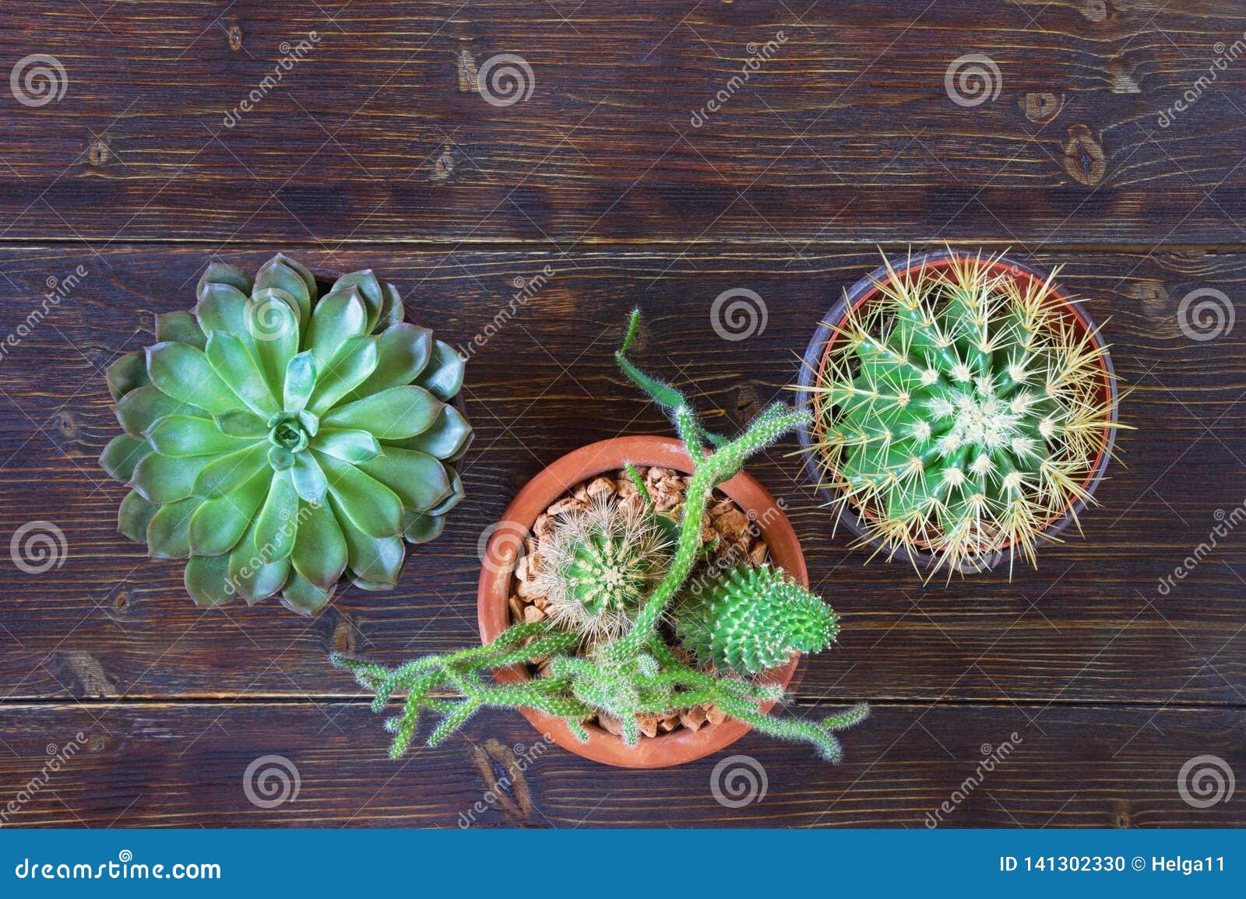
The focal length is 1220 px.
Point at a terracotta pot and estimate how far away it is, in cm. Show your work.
Location: (523, 525)
Edges: (603, 442), (651, 766)
Apparent size = sqrt((651 - 603)^2 + (766 - 442)^2) = 328 px
True size ≈ 12.1 cm
Depth = focal length * true size / apparent size = 1220 * 12.1 / 328 = 45.0 cm
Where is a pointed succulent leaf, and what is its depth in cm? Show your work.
Location: (388, 412)
Edges: (321, 419), (440, 407)
Apparent size = sqrt((440 - 321)^2 + (419 - 407)^2) = 120 px
True size ≈ 4.0 cm
Depth = focal length * true size / apparent size = 1220 * 4.0 / 120 = 40.7 cm
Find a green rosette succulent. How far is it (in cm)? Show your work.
Location: (286, 436)
Edges: (112, 475), (461, 384)
Apparent size = sqrt((461 - 112)^2 + (475 - 384)^2) = 361 px
True size ≈ 12.2 cm
Depth = focal length * true size / apparent size = 1220 * 12.2 / 361 = 41.2 cm
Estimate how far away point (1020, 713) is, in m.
0.521
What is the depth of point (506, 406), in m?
0.508
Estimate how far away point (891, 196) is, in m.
0.512
